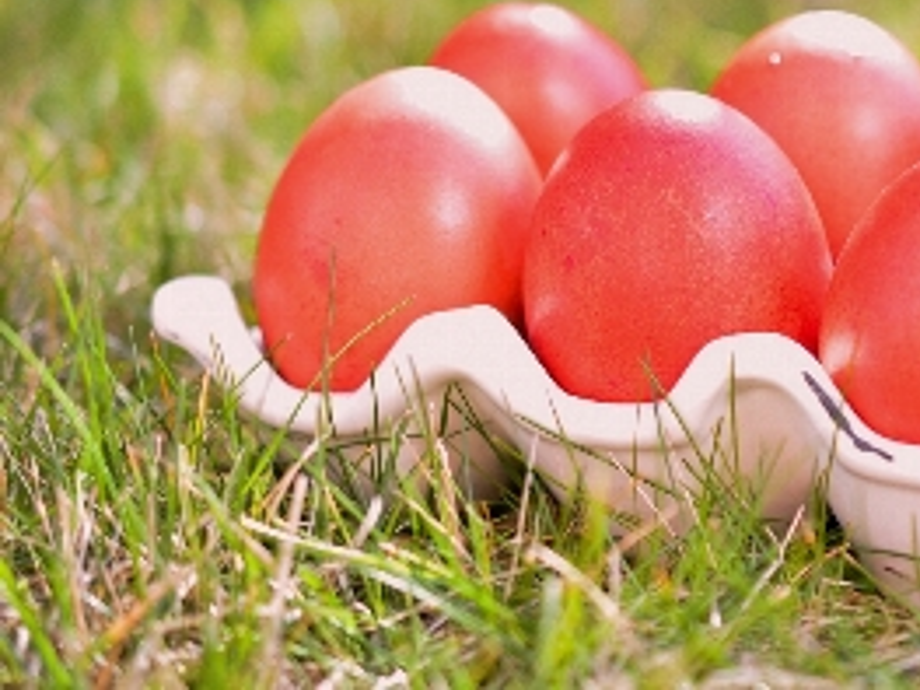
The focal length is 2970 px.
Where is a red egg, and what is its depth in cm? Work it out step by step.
Position in the image: (390, 222)
Opposite edges: (274, 366), (487, 99)
Size in the image = √((487 − 274)² + (366 − 99)²) = 342 px
True size ≈ 5.1 cm
Distance from the camera = focal length × true size ÷ size in the image = 2970 × 5.1 ÷ 342 = 44.3 cm
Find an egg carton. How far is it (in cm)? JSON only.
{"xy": [774, 425], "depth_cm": 41.8}
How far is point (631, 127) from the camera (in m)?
0.430
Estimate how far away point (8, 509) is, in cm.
42.2
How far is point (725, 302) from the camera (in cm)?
42.4
